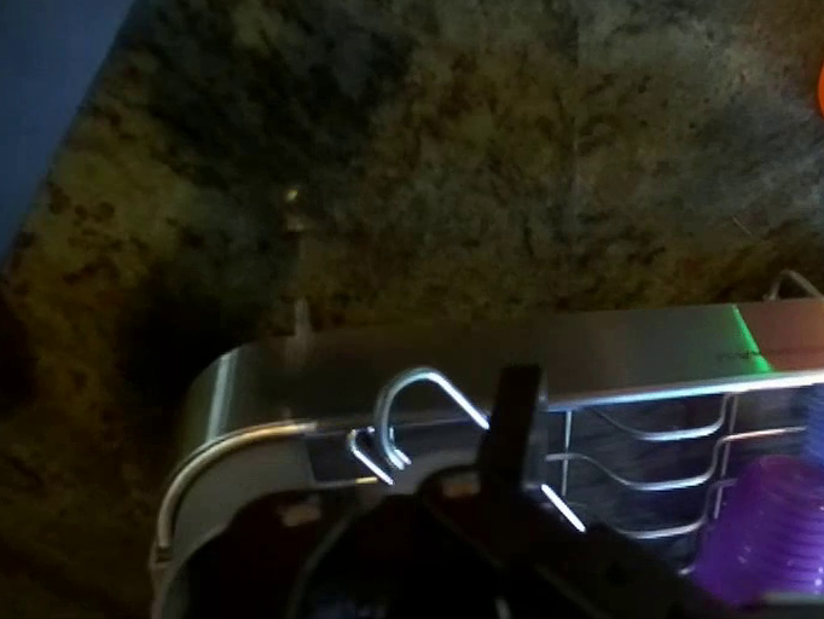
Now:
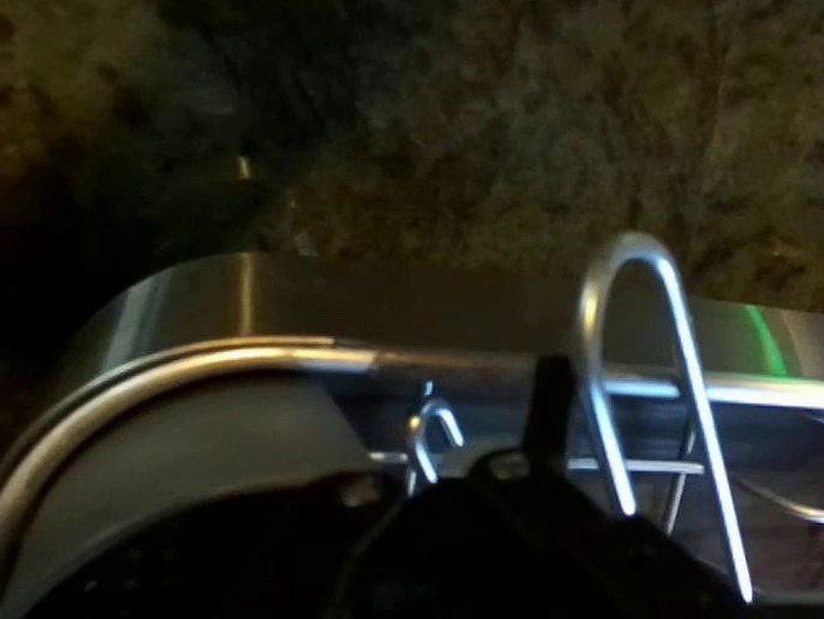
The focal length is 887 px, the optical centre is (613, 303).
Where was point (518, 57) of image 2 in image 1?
[423, 156]
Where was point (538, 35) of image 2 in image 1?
[433, 139]
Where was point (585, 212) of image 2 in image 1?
[491, 241]
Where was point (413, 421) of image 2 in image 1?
[354, 440]
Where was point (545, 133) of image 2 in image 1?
[452, 199]
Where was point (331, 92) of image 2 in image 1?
[305, 203]
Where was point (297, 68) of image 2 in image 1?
[281, 194]
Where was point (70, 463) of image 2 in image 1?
[188, 491]
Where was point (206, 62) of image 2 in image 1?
[225, 203]
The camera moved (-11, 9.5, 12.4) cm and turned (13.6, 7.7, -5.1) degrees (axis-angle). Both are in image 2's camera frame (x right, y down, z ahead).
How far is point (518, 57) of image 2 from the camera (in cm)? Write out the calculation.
Same point in image 1: (423, 156)
Lens distortion: small
Corrected for the turn = (423, 156) rotated by (-13.6, -7.7, 5.1) degrees = (302, 344)
Parallax in y = 344 - 57 = 287 px
Pixels from centre = 344 - 303 = 41 px
Depth = (focal length * move down - pixels from centre * move ahead) / parallax = (887 * 9.5 - 41 * 12.4) / 287 = (8426.5 - 508.4) / 287 = 7918.1 / 287 = 27.6 cm
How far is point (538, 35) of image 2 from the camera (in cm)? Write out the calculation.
Same point in image 1: (433, 139)
Lens distortion: small
Corrected for the turn = (433, 139) rotated by (-13.6, -7.7, 5.1) degrees = (315, 328)
Parallax in y = 328 - 35 = 293 px
Pixels from centre = 328 - 303 = 25 px
Depth = (focal length * move down - pixels from centre * move ahead) / parallax = (887 * 9.5 - 25 * 12.4) / 293 = (8426.5 - 310) / 293 = 8116.5 / 293 = 27.7 cm
